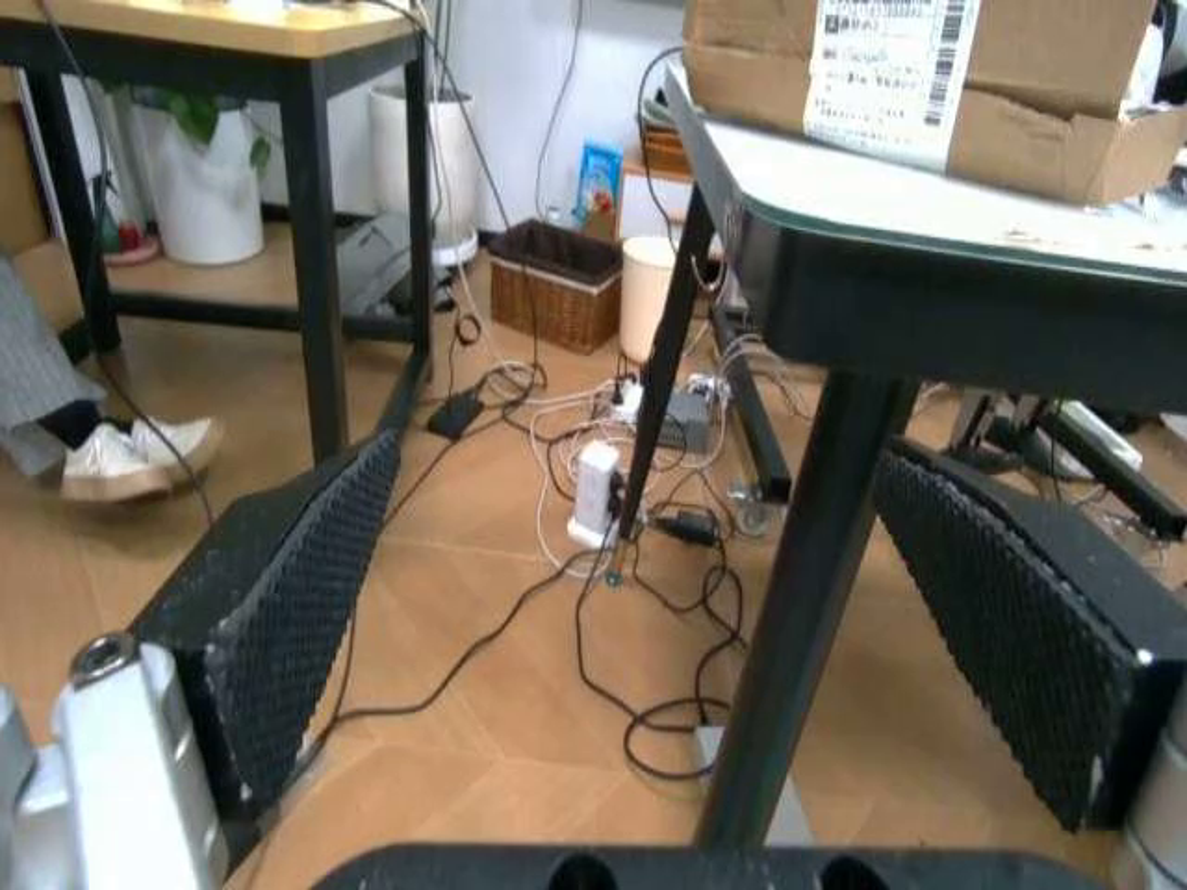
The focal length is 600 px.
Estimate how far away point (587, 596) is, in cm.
121.2
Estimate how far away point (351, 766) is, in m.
0.899
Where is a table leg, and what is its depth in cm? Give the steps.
Location: (798, 577)
Edge pixels: (765, 603), (839, 625)
Apparent span = √((839 − 765)² + (625 − 603)²) = 77 px
Actual span ≈ 4.6 cm
Distance from the camera = focal length × actual span / apparent span = 600 × 4.6 / 77 = 35.8 cm
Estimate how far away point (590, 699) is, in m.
1.038
